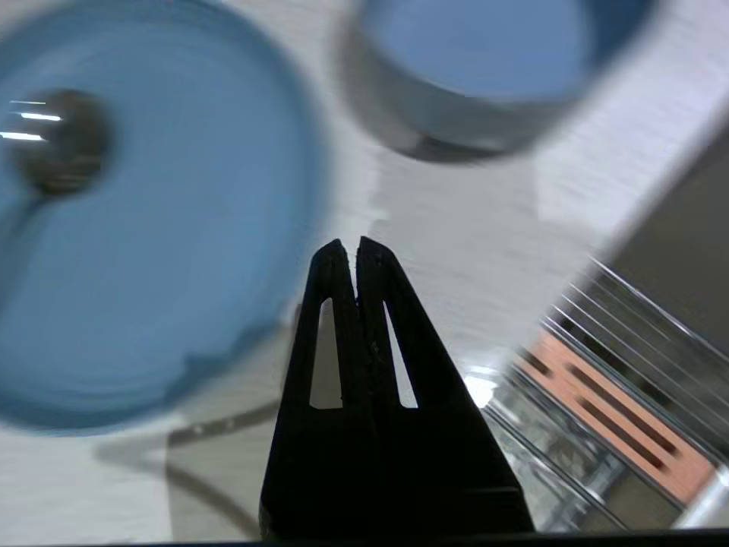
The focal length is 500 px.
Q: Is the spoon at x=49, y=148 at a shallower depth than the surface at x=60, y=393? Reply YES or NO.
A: NO
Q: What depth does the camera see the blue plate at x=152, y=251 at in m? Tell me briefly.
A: I'd estimate 0.227 m.
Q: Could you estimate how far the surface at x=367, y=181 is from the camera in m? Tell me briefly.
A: The camera is 0.239 m from the surface at x=367, y=181.
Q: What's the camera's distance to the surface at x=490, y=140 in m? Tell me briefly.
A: Looks like 0.238 m.
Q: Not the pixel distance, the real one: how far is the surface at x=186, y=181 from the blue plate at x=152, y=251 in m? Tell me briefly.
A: That's roughly 0.038 m.
